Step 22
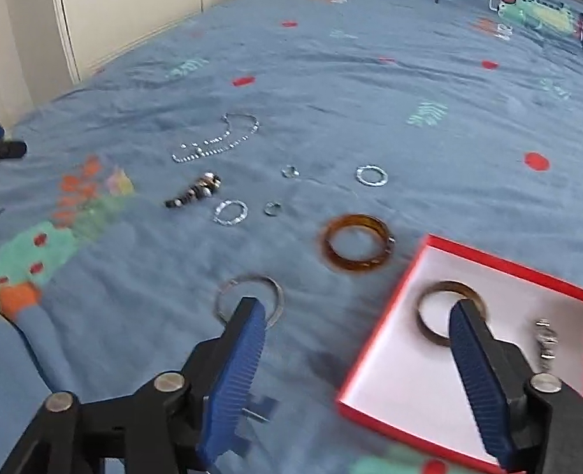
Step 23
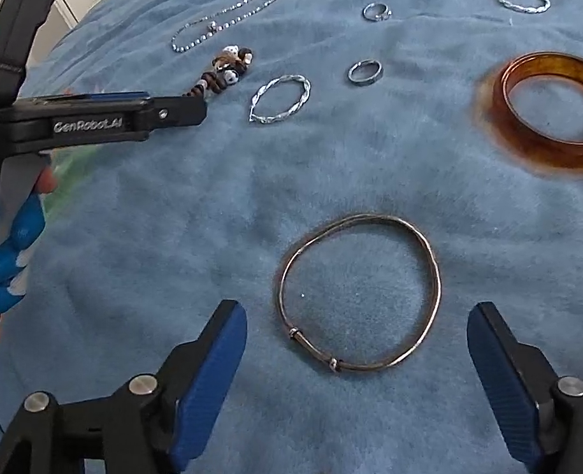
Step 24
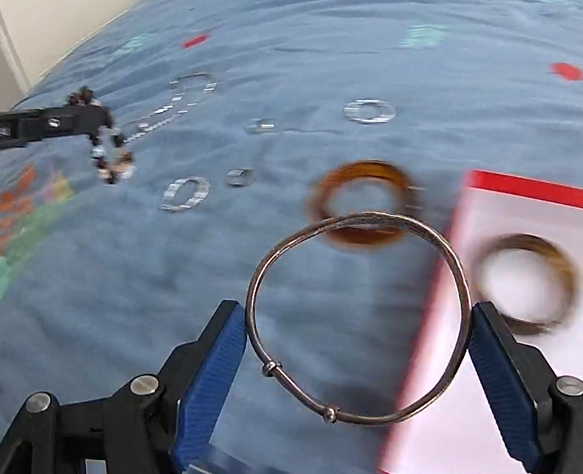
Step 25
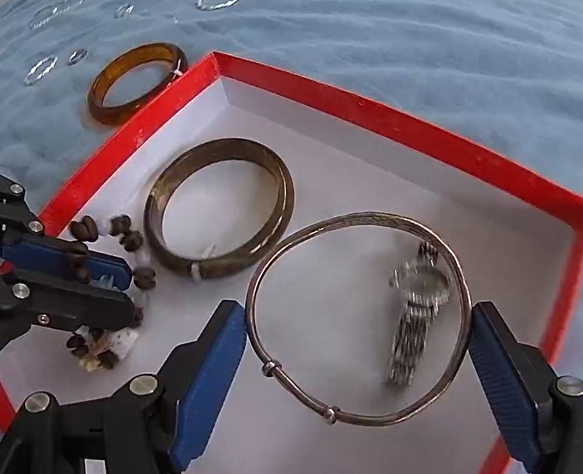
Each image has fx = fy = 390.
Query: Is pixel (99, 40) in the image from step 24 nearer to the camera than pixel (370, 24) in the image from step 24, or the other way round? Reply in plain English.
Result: Pixel (370, 24) in the image from step 24 is closer to the camera.
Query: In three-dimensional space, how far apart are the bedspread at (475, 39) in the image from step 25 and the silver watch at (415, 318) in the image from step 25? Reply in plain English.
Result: Roughly 20.7cm in a straight line.
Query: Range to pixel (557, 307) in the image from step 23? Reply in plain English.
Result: 11.8cm from the camera.
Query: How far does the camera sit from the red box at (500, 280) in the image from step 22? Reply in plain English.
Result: 37.2cm.
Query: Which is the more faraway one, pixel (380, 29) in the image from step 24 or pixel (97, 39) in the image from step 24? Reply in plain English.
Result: It would be pixel (97, 39) in the image from step 24.
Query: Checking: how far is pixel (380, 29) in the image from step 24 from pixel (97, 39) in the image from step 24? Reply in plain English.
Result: About 69.4cm.
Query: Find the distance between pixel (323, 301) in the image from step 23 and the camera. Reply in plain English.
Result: It's about 15.9cm away.
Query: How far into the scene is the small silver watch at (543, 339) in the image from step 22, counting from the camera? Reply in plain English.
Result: Its depth is about 32.1cm.
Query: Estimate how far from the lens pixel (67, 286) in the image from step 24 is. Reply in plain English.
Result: It's roughly 31.0cm from the lens.
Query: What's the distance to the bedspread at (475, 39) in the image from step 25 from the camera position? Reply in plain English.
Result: I'd say 22.7cm.
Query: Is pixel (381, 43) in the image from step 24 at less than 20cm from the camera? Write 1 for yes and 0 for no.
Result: 0
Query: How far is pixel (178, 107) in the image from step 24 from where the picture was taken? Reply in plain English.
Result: 44.0cm.
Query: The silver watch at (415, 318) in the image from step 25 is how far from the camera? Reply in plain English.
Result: Somewhere near 13.7cm.
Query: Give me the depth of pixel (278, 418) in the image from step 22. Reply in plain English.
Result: Approximately 31.6cm.
